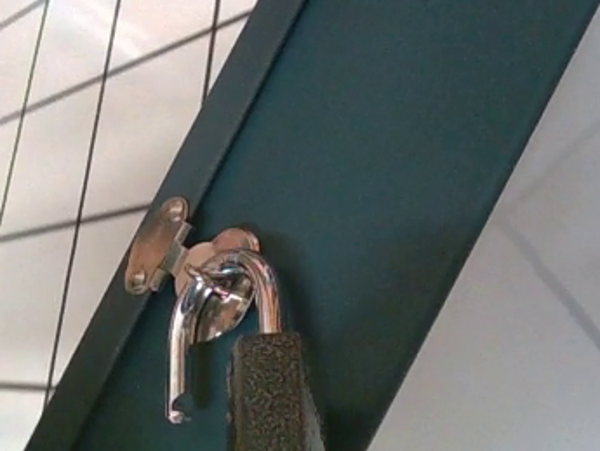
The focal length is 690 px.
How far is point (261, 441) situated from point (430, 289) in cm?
4.0

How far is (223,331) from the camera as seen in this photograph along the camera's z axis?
4.86 inches

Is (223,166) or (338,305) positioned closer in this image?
(338,305)

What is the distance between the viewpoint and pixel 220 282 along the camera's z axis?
0.411 feet

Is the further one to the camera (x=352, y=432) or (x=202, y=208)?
(x=202, y=208)

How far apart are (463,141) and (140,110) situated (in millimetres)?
324

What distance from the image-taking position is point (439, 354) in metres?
0.110

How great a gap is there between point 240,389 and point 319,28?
0.271 ft

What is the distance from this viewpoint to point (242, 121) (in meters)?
0.140

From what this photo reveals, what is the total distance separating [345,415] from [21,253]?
0.389 m

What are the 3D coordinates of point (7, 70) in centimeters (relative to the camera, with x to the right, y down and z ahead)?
(-23.5, -12.5, 54.4)

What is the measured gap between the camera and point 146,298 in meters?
0.137

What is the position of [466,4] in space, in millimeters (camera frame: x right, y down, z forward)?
(28, -38, 120)

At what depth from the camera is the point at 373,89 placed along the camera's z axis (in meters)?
0.126

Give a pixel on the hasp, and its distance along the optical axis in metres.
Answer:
(157,248), 0.137 metres

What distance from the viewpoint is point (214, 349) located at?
0.408ft

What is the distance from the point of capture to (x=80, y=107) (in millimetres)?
452

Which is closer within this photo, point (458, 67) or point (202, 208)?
point (458, 67)

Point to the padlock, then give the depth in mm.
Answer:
[268,417], 80 mm
